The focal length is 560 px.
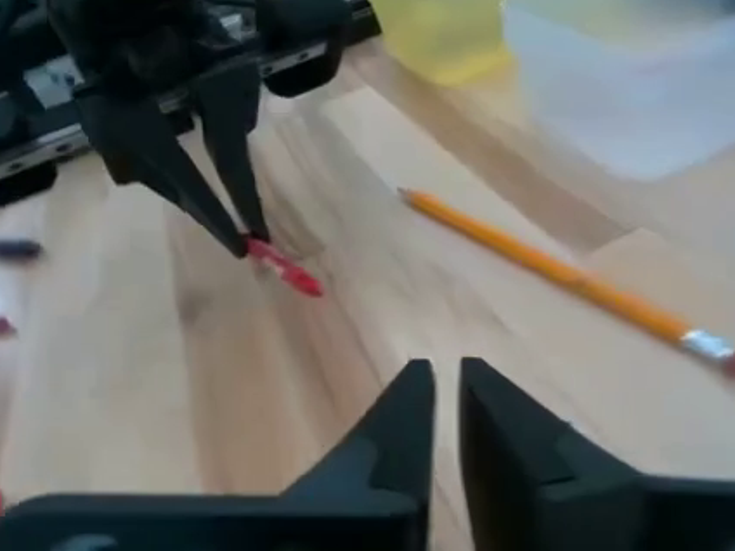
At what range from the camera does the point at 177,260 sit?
33.2cm

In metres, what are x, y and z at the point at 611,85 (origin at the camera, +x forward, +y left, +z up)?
(0.249, -0.109, 0.085)

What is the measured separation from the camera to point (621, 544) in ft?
0.163

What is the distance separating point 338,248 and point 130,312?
118mm

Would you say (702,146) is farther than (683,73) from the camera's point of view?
Yes

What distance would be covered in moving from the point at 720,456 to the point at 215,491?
16.8 centimetres

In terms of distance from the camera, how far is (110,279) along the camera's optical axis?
1.101 feet

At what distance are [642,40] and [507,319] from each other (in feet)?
0.841

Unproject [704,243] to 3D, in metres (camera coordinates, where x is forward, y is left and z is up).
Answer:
(0.228, -0.140, 0.013)

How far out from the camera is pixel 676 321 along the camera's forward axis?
20.0 cm

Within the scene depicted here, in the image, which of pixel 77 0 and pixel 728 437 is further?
pixel 77 0

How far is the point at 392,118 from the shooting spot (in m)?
0.394

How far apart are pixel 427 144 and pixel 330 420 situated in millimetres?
202

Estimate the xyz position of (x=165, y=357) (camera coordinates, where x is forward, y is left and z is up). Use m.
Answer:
(0.268, 0.095, -0.039)

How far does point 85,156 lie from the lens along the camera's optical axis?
0.503 metres

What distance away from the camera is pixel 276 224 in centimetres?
33.2

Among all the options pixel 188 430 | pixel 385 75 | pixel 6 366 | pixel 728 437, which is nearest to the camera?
pixel 728 437

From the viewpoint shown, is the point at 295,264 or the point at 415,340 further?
the point at 295,264

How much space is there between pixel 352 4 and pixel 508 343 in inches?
18.09

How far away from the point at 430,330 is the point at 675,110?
149 millimetres

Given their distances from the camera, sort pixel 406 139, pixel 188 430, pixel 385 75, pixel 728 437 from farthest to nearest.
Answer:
pixel 385 75 → pixel 406 139 → pixel 188 430 → pixel 728 437

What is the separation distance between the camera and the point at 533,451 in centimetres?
7.0

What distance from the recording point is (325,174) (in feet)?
1.182
